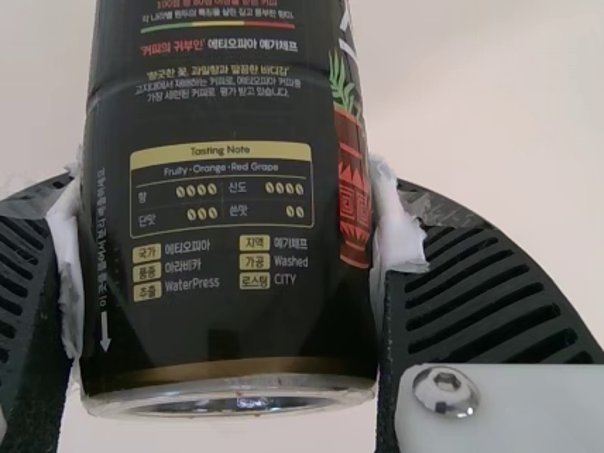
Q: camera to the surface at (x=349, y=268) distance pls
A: 0.097 meters, roughly.
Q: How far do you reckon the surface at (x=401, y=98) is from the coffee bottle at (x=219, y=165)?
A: They're about 0.198 meters apart.
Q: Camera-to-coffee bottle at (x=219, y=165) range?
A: It's 0.093 meters away.
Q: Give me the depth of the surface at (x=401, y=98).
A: Around 0.273 meters.
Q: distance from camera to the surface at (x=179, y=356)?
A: Its depth is about 0.087 meters.
